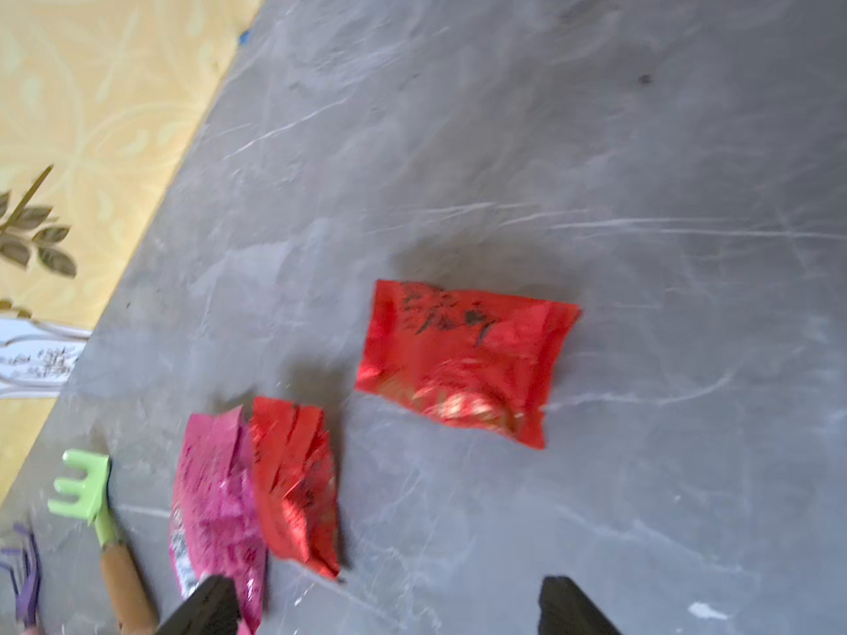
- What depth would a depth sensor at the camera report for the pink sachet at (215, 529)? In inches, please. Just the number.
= 10.5
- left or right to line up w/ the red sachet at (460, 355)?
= right
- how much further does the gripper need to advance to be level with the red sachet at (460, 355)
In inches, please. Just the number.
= 3.8
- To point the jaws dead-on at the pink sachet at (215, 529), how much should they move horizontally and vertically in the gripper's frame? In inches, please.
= left 3.9 and down 4.9
